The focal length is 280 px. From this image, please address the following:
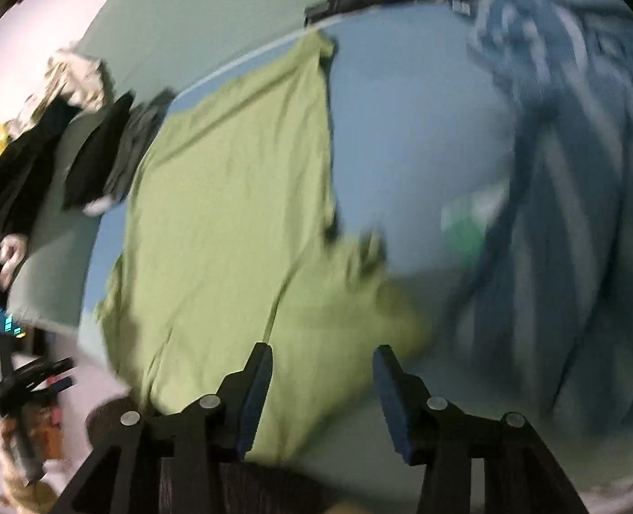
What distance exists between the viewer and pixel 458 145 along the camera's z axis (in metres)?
0.20

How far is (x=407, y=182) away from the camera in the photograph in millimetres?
218

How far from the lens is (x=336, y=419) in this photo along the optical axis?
18.5 cm

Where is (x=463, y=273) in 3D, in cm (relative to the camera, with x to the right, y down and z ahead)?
(10.5, 1.1, 17.7)

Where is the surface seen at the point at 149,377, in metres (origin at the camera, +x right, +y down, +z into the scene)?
(-0.220, 0.154, 0.287)

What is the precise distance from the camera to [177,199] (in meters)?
0.36

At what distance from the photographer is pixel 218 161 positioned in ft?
1.10

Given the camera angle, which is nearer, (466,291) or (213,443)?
(213,443)

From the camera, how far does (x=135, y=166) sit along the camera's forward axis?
0.47 meters

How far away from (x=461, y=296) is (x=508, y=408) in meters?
0.09

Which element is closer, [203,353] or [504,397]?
[504,397]

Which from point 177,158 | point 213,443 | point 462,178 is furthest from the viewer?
point 177,158

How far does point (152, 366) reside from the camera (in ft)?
0.95

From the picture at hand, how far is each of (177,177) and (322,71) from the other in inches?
10.28

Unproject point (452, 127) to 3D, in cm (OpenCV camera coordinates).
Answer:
(12.3, -11.9, 21.0)

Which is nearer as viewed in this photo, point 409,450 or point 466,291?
point 409,450

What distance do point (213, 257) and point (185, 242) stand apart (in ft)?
0.21

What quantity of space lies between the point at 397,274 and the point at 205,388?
217mm

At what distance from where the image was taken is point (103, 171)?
42.8 centimetres

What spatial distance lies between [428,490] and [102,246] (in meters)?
0.68

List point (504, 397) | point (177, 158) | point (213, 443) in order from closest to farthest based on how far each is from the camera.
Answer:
point (213, 443), point (504, 397), point (177, 158)

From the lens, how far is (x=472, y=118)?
203mm

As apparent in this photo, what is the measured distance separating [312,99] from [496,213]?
0.24 meters
